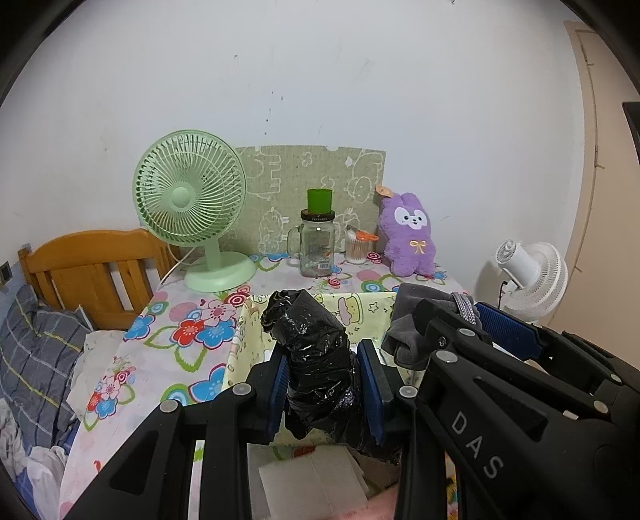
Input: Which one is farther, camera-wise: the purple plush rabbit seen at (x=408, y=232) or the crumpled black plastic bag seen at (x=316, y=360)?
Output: purple plush rabbit
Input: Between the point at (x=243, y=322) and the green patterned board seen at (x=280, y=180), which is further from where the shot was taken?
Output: green patterned board seen at (x=280, y=180)
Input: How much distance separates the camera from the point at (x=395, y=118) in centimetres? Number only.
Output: 50.9
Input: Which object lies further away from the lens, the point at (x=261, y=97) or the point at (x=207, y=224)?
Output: point at (x=261, y=97)
